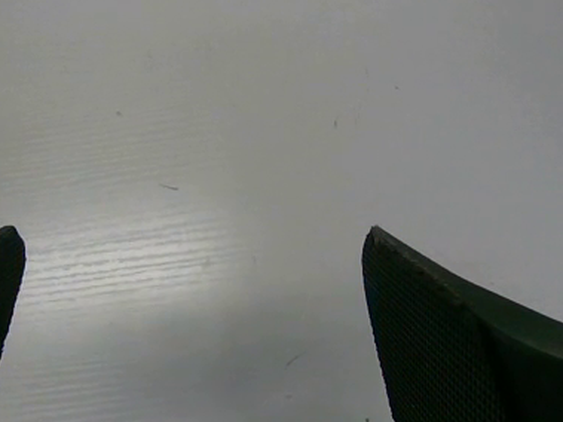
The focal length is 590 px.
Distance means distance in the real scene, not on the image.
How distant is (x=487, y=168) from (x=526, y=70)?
0.079m

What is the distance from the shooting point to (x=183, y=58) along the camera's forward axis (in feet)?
1.206

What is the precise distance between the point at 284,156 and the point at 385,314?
0.248 m

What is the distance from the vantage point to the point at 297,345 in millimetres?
355

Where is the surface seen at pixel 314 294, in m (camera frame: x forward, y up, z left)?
(0.362, -0.050, -0.019)

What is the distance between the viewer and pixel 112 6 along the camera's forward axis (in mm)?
363

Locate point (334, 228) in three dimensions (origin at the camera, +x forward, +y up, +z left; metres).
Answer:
(0.371, -0.010, -0.032)

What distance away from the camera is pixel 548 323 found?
0.300 ft

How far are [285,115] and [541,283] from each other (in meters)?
0.193

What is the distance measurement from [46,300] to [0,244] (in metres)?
0.218

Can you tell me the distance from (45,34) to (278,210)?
0.610ft

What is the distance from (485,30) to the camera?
41.5 centimetres

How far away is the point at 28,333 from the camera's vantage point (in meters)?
0.324

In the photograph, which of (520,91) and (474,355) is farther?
(520,91)

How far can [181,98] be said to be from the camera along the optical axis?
363mm

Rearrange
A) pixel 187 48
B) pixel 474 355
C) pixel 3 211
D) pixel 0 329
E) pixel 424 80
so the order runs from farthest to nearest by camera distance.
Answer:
1. pixel 424 80
2. pixel 187 48
3. pixel 3 211
4. pixel 0 329
5. pixel 474 355

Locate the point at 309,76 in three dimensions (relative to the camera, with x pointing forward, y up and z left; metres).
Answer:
(0.383, 0.088, -0.018)

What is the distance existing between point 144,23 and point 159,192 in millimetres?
113

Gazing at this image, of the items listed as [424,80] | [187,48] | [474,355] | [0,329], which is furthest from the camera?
[424,80]

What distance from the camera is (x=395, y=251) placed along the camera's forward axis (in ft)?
0.417

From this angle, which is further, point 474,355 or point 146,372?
point 146,372

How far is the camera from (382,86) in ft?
1.287

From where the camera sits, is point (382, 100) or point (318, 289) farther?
point (382, 100)
